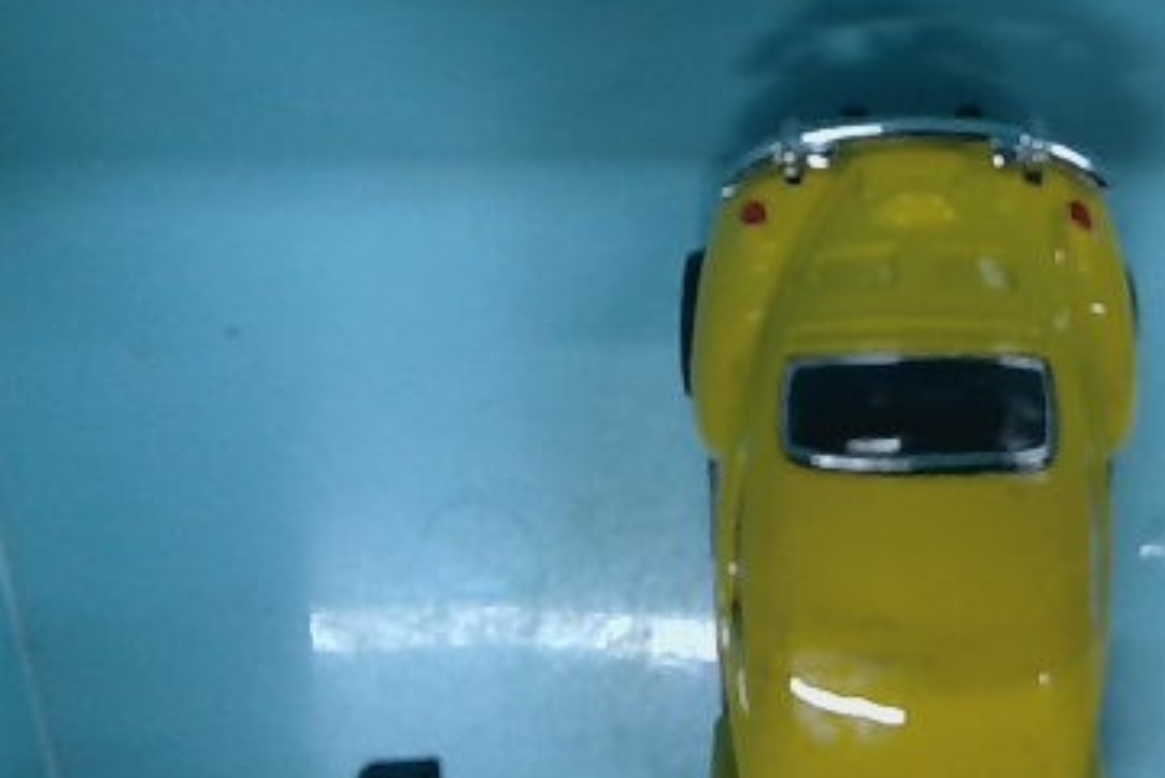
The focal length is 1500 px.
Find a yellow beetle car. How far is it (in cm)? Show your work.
Pixel: (908, 295)
Edge pixels: (714, 550), (1108, 550)
Size in the image = 1108 - 714 = 394 px
Real size ~ 4.0 cm
Distance from the camera = focal length * real size / size in the image = 1500 * 4.0 / 394 = 15.2 cm
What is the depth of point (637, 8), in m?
0.164
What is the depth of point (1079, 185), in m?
0.151
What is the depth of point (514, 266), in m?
0.176
